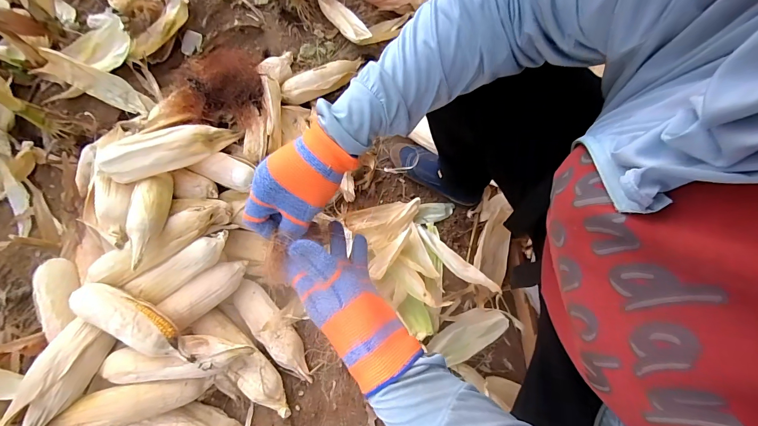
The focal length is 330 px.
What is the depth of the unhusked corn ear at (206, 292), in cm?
63.9
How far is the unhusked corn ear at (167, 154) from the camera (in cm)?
60.9
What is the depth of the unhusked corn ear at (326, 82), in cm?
83.6
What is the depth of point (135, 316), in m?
0.544
